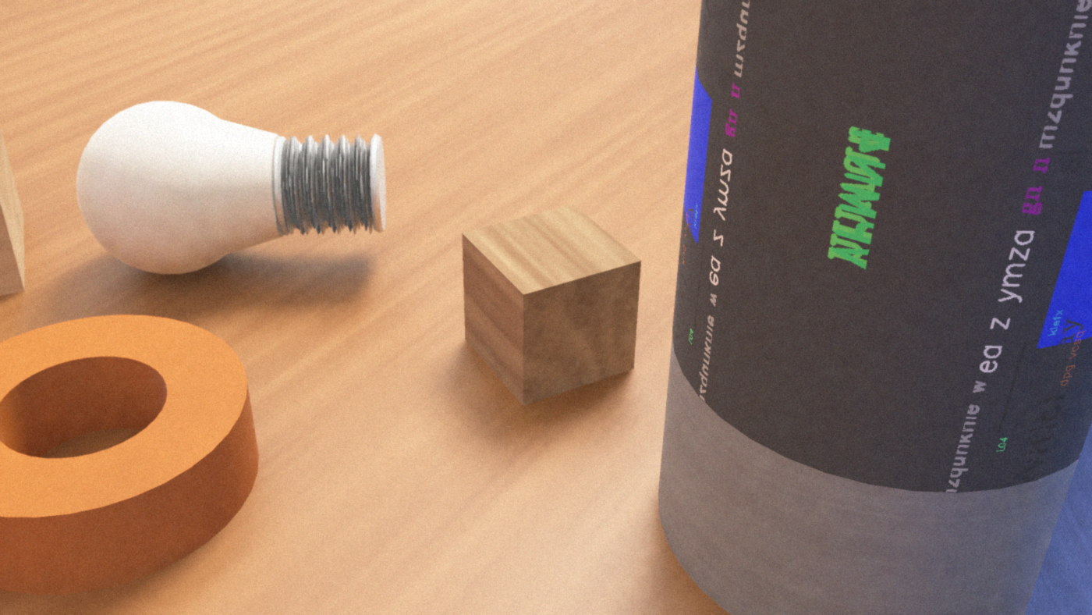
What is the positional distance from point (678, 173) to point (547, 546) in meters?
0.16

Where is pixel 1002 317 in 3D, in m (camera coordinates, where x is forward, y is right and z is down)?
(0.159, 0.063, 0.001)

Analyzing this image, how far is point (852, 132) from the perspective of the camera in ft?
0.50

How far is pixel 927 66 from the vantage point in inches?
5.63

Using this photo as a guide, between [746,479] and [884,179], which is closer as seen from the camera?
[884,179]

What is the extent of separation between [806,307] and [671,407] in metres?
0.05

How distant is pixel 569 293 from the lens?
0.25 meters

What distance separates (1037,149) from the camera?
146 mm

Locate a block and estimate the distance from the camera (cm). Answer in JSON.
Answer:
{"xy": [550, 302], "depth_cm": 24.7}

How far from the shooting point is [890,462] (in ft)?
0.57

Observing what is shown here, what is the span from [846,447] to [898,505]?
0.01 metres

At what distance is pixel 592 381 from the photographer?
0.27 meters

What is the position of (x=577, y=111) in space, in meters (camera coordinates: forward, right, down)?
(0.392, 0.011, -0.066)

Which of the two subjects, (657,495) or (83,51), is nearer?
(657,495)

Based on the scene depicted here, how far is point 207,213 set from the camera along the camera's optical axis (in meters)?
0.28

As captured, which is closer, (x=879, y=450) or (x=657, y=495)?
(x=879, y=450)

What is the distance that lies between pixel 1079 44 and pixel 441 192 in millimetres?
225

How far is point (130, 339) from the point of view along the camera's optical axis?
0.801ft
